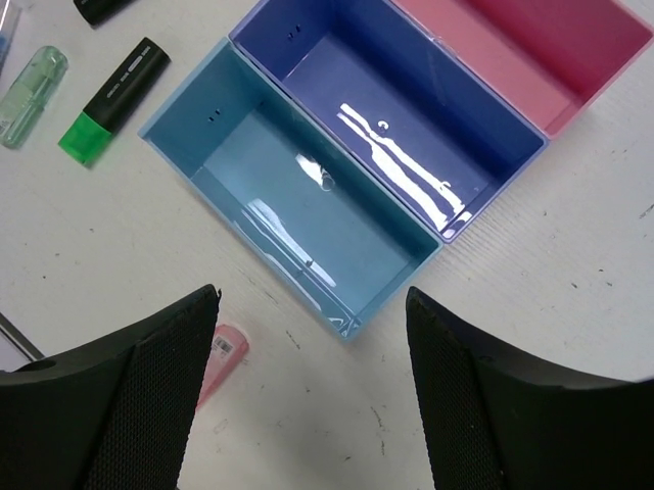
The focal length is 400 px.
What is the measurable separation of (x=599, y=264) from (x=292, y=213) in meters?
0.21

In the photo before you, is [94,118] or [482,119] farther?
[94,118]

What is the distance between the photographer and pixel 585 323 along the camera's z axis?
265mm

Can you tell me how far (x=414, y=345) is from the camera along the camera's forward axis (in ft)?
0.44

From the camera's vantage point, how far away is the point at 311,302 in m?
0.22

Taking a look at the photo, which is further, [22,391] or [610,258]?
[610,258]

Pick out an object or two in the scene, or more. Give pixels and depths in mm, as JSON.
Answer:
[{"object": "light blue tray", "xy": [307, 204], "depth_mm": 286}]

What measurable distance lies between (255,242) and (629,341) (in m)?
0.25

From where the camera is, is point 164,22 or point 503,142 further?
point 164,22

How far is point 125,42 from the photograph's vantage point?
1.012ft

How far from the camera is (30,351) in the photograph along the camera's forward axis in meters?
0.31

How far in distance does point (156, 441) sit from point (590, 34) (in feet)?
0.94

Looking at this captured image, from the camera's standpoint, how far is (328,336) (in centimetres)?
28.6

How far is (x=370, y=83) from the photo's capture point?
0.28m

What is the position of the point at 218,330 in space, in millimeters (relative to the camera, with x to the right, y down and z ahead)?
(-77, 56, 283)

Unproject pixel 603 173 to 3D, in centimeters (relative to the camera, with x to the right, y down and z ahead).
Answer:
(18.5, -5.2, 26.6)

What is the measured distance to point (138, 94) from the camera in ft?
0.98
